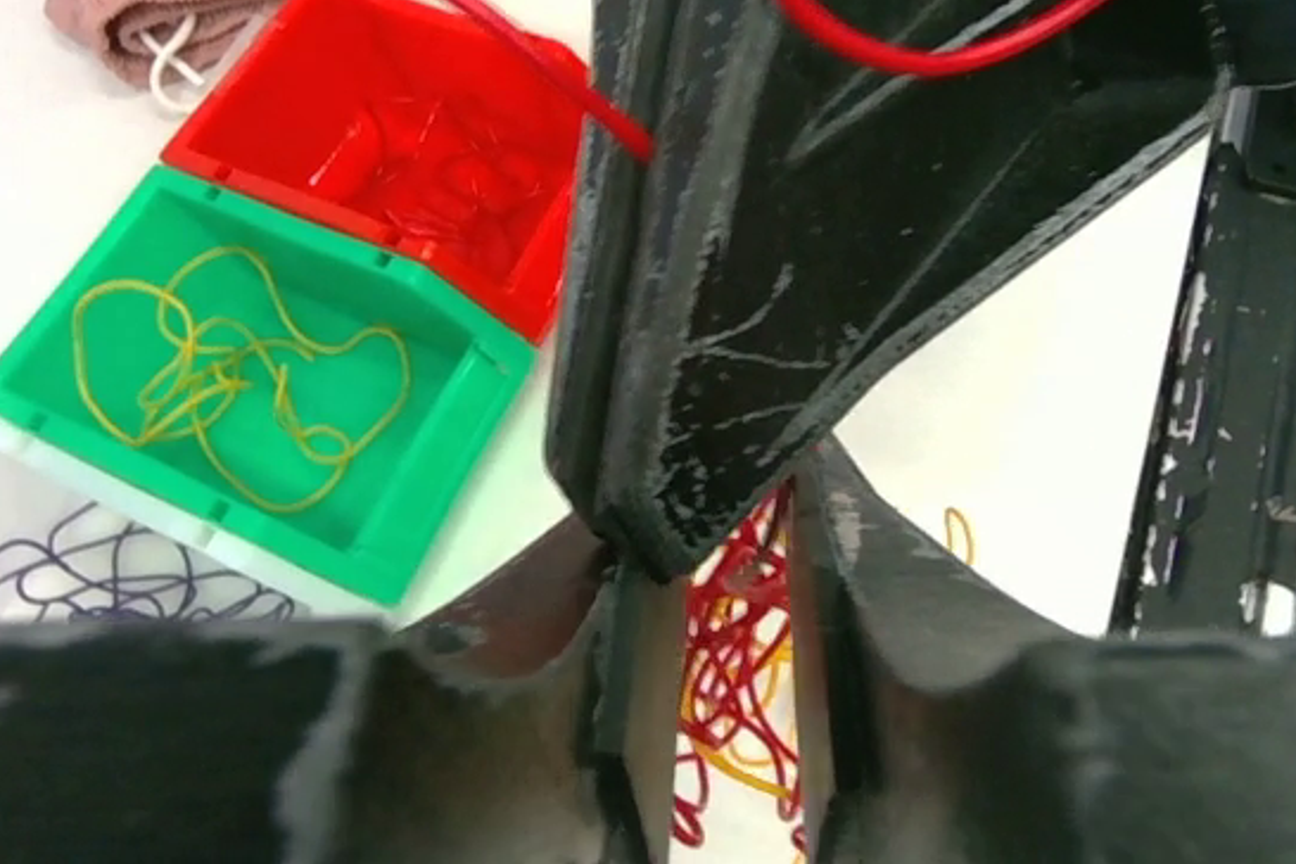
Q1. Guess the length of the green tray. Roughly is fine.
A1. 18cm

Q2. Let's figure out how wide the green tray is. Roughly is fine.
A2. 12cm

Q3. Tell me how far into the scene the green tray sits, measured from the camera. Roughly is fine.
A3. 43cm

